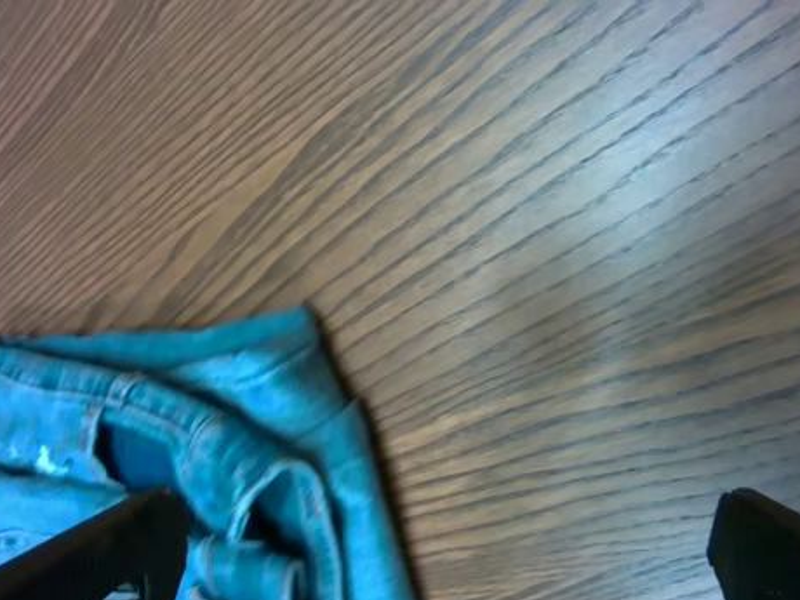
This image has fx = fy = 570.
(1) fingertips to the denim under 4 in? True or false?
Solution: false
